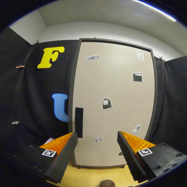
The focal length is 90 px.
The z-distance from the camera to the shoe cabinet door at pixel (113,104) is 12.8 in.
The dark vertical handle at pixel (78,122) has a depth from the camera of 13.1 in.
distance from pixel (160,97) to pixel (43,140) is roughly 58.5 in
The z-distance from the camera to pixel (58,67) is 28.3 in.
